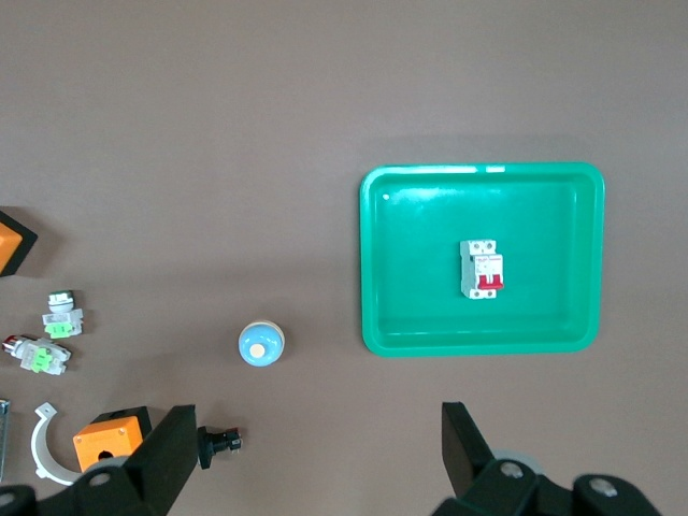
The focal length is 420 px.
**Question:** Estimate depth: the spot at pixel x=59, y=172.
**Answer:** 57.2 cm

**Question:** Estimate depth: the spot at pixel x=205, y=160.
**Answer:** 57.3 cm

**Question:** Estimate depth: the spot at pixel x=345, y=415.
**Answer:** 62.0 cm

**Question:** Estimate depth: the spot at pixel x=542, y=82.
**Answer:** 56.7 cm

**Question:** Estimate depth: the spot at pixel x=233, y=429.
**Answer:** 61.8 cm

